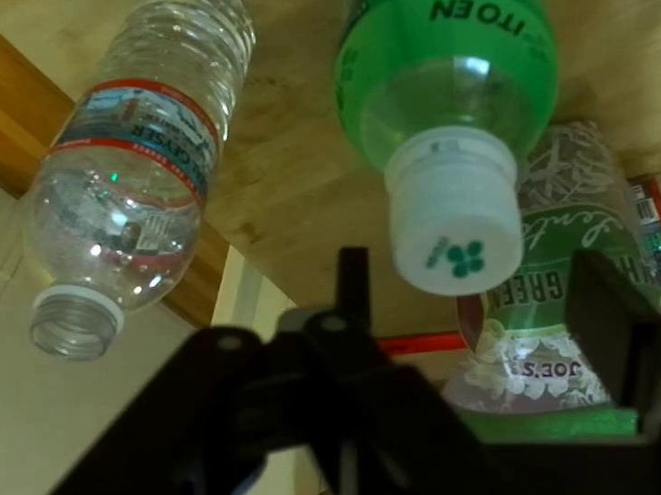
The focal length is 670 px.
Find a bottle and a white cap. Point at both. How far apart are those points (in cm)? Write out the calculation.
Bottle: at (115, 197), depth ≈ 23.0 cm
White cap: at (451, 173), depth ≈ 14.5 cm
Gap across the image ≈ 10.2 cm
Depth gap = 23.0 - 14.5 = 8.5 cm
Distance = √(gap across the image² + depth gap²) = √(10.2² + 8.5²) = 13.3 cm
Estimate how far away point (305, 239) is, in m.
0.464
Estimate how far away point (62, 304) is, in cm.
21.3
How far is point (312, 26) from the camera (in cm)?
34.6
